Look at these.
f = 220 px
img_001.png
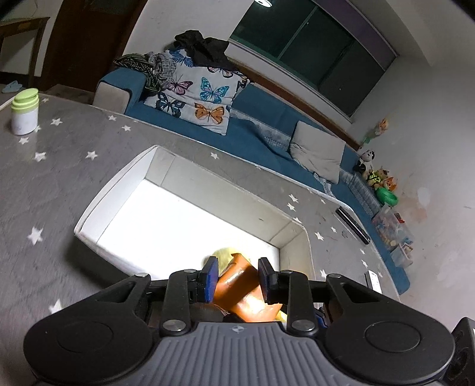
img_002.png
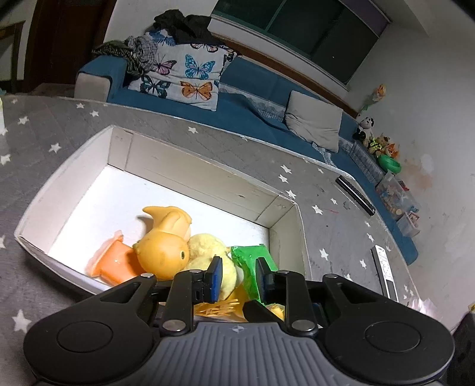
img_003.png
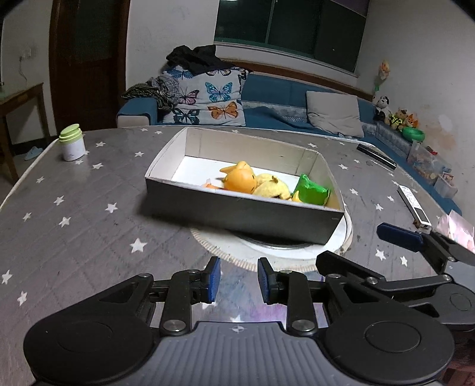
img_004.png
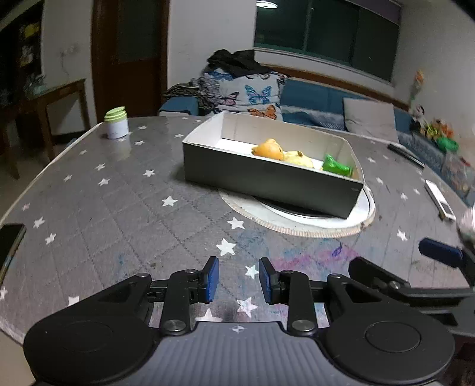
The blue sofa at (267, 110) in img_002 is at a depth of 1.8 meters.
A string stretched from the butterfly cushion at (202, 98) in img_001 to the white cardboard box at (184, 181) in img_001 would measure 1.3 meters.
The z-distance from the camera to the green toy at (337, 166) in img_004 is 0.4 meters.
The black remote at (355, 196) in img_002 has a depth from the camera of 0.6 meters.
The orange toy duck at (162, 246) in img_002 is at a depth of 0.2 meters.
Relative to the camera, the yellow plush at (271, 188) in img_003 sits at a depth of 0.3 meters.
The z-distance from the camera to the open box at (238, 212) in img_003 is 0.3 meters.
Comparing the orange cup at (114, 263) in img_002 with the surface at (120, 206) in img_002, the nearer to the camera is the orange cup at (114, 263) in img_002.
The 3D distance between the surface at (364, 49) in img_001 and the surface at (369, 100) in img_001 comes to 0.7 meters.
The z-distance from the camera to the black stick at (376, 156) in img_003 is 0.7 meters.
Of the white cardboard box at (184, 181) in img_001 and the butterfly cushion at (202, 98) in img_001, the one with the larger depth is the butterfly cushion.
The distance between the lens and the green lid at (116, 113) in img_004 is 0.5 meters.
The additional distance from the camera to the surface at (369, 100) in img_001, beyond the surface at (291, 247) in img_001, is 2.1 meters.
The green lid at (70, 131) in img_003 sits 0.4 meters from the camera.
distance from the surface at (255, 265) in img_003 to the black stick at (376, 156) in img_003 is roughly 0.7 meters
